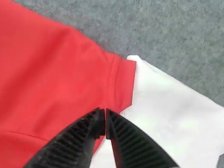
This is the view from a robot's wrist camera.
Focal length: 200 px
Input: Can you tell how far the white shirt at pixel column 174, row 121 is from the camera? Answer in a sentence.
Output: The range from the camera to the white shirt at pixel column 174, row 121 is 9.5 inches.
Input: i need the depth for the surface at column 141, row 105
Answer in a sentence.
Output: From where the picture was taken, the surface at column 141, row 105 is about 9.0 inches away.
Input: camera to the surface at column 38, row 19 distance pls
Answer in a sentence.
Output: In camera coordinates, the surface at column 38, row 19 has a depth of 8.5 inches.
Input: Give me the depth of the surface at column 200, row 153. Answer in a sentence.
Output: Relative to the camera, the surface at column 200, row 153 sits at a depth of 9.7 inches.
Input: please estimate depth for the surface at column 145, row 73
Answer in a sentence.
Output: The camera is separated from the surface at column 145, row 73 by 8.8 inches.
Input: Can you tell me which is farther away, the surface at column 132, row 144 or the surface at column 21, row 119? Answer in a sentence.
Output: Of the surface at column 132, row 144 and the surface at column 21, row 119, the one sitting further away is the surface at column 21, row 119.
Input: What's the z-distance of the surface at column 182, row 93 from the camera? Answer in a sentence.
Output: The range from the camera to the surface at column 182, row 93 is 9.4 inches.
